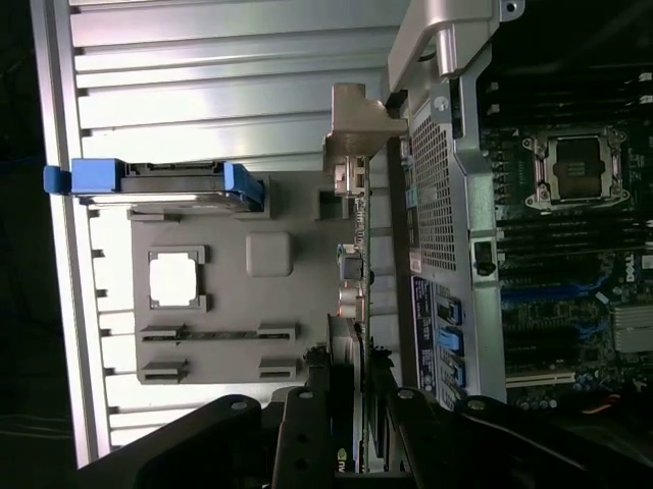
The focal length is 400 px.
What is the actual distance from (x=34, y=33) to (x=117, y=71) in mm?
94

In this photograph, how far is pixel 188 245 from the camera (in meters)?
0.387

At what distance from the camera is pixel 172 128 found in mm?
397

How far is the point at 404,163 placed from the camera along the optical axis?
14.78 inches

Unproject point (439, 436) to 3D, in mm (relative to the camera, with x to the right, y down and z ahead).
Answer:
(25, 41, 87)

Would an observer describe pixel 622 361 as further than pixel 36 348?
No

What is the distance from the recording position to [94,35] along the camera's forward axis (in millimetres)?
394

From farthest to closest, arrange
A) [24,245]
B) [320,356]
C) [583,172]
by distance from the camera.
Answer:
[24,245]
[583,172]
[320,356]

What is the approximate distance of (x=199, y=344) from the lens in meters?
0.395

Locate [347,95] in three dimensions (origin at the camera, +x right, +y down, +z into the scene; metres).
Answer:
(0.007, -0.050, 0.130)

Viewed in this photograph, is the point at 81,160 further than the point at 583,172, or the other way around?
the point at 583,172

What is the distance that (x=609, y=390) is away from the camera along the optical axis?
0.386 metres

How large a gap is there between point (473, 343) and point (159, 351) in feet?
0.983

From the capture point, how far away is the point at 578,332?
0.386 m

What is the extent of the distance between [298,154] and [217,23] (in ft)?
0.495

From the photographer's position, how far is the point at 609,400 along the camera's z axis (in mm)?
355

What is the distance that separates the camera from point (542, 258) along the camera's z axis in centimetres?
38.2

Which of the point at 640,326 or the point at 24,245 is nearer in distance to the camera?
the point at 640,326

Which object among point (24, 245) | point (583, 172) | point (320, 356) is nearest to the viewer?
point (320, 356)

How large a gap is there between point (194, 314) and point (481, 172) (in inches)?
11.22

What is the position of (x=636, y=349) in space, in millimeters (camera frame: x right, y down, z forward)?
(300, 97, 384)

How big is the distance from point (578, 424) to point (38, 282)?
1.410 meters

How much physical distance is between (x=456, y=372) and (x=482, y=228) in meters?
0.100
